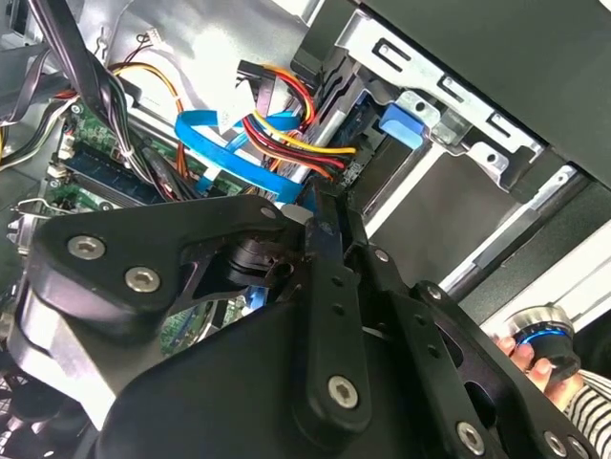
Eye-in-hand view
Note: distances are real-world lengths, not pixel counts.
pixel [256, 268]–pixel [405, 229] distance: 175mm
pixel [141, 42] depth beyond pixel [256, 268]: 151mm
pixel [454, 82] z distance from camera: 120mm
